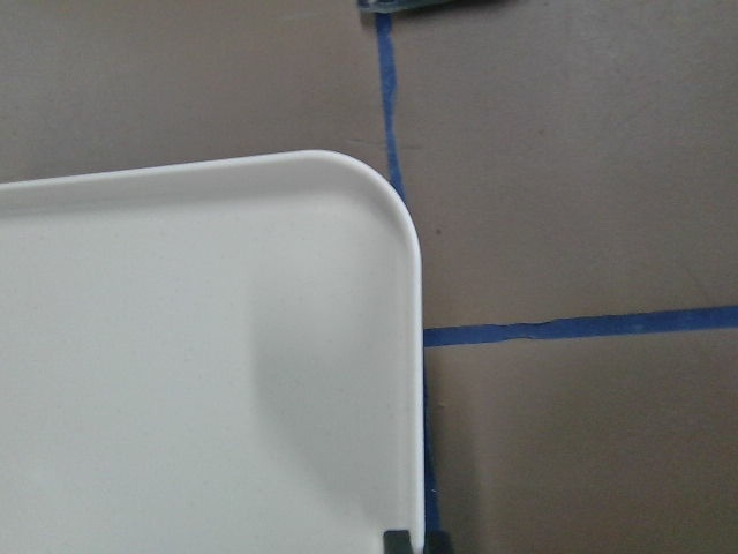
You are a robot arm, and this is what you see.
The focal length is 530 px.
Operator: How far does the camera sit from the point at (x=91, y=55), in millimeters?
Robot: Approximately 407mm
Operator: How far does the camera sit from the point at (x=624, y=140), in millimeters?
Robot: Approximately 264mm
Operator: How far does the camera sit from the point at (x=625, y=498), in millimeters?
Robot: Approximately 261mm
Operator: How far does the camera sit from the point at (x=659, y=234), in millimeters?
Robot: Approximately 258mm
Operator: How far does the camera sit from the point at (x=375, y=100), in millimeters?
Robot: Approximately 315mm
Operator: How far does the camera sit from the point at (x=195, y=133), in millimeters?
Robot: Approximately 367mm
